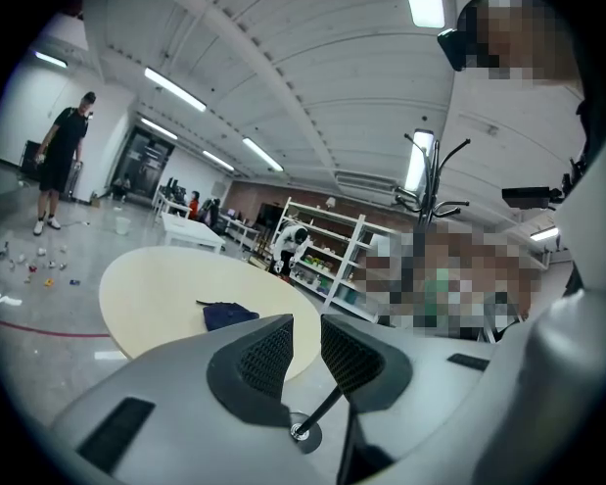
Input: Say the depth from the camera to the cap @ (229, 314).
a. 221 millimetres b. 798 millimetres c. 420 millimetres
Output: c
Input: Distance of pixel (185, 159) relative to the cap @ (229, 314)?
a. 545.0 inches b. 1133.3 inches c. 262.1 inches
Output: c
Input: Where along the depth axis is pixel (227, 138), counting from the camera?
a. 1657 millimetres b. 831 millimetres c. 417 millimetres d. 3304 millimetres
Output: d
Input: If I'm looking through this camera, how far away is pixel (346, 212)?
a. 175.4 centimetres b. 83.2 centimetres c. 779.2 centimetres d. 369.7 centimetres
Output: d
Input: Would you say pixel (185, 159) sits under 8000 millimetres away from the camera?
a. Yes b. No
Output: a
